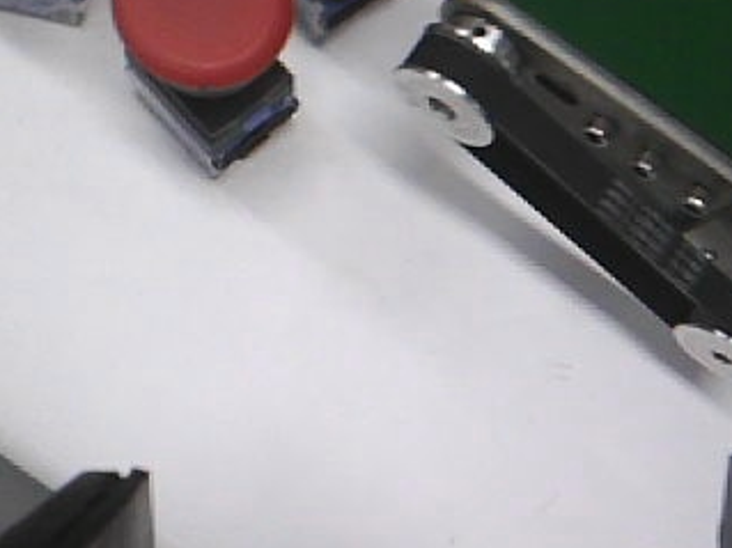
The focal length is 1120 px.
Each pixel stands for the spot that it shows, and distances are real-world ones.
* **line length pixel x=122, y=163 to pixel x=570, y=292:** 5in.
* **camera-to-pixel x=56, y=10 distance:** 12in.
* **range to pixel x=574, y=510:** 12in.
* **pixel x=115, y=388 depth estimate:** 12in.
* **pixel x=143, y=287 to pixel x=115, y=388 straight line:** 1in.
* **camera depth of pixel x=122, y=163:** 12in.
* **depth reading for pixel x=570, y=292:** 13in.
